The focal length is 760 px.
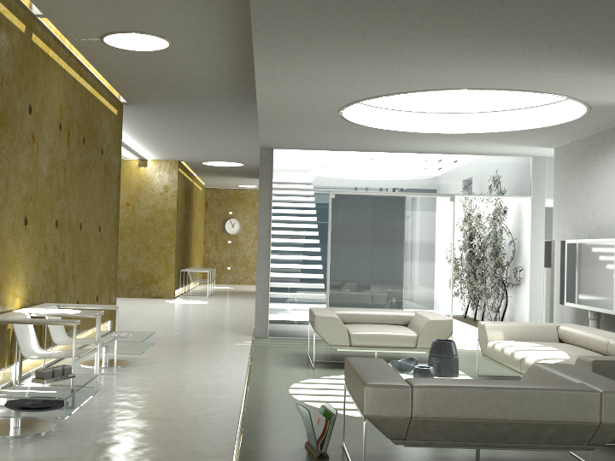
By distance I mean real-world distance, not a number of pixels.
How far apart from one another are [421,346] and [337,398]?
187 centimetres

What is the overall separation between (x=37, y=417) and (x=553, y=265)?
6896 millimetres

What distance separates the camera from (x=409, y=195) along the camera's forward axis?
10854 millimetres

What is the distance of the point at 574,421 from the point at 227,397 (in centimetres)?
315

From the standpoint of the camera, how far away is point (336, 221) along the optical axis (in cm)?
1081

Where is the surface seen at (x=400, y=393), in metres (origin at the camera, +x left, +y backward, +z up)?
(-0.48, -3.95, -0.85)

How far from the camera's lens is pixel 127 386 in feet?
21.9

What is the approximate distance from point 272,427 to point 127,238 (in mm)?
13082

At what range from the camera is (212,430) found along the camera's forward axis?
17.0 ft

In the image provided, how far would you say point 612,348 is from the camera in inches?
258

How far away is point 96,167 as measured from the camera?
30.7 ft

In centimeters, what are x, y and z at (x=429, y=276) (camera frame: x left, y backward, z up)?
(-172, -1087, -65)

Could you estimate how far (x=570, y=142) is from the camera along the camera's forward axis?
963 centimetres

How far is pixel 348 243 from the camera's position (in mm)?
10819

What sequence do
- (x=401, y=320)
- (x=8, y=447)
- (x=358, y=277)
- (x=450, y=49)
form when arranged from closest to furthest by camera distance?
(x=8, y=447) < (x=450, y=49) < (x=401, y=320) < (x=358, y=277)

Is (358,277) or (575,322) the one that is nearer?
(575,322)

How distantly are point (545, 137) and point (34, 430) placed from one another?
270 inches

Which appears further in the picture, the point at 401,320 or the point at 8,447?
the point at 401,320

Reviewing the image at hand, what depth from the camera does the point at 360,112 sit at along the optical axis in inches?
337

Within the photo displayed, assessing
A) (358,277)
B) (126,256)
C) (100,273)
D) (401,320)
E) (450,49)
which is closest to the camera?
(450,49)

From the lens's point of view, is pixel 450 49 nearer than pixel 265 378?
Yes

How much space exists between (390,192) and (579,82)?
4678 mm

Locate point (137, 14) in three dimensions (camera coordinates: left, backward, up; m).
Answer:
(1.50, -6.64, 1.91)
